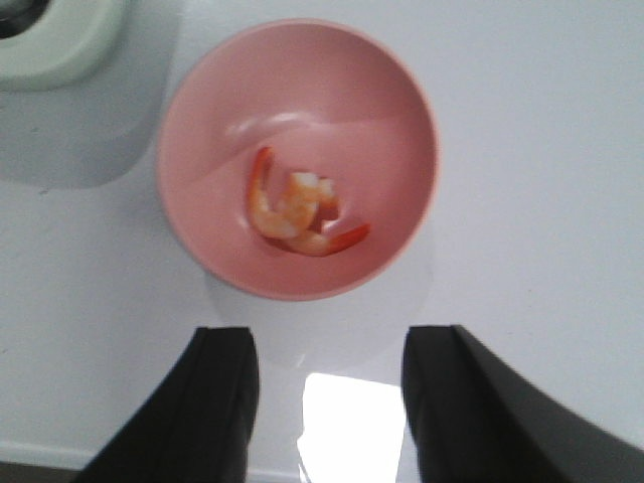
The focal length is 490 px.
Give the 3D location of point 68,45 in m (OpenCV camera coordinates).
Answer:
(-0.119, -0.087, 0.237)

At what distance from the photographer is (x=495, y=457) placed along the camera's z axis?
7.6 centimetres

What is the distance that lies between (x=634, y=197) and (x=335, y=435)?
0.235 m

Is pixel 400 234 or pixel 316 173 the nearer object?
pixel 400 234

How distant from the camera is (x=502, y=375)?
8.8cm

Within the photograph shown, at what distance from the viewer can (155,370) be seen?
279mm

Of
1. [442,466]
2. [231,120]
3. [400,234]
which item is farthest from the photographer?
[231,120]

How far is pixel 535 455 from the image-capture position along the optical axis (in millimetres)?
70

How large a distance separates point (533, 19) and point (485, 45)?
0.124ft

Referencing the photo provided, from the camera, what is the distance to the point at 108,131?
29.2 centimetres

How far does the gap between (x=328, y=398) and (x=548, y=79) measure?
240 mm

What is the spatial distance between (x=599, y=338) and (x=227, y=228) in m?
0.231

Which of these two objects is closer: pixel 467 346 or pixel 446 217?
pixel 467 346

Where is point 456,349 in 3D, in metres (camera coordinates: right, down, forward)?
(0.028, 0.025, 0.102)

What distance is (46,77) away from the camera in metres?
0.241

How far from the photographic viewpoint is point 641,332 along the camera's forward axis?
0.999 ft

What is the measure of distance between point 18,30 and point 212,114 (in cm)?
9.5

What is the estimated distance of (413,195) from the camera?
0.811ft

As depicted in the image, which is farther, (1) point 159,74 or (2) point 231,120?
(1) point 159,74

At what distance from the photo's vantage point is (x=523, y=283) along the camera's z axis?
0.302 metres

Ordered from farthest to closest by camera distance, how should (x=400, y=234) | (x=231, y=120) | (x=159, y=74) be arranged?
(x=159, y=74) > (x=231, y=120) > (x=400, y=234)

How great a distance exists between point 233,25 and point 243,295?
164 millimetres

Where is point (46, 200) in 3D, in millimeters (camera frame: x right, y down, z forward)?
(-155, -16, 284)
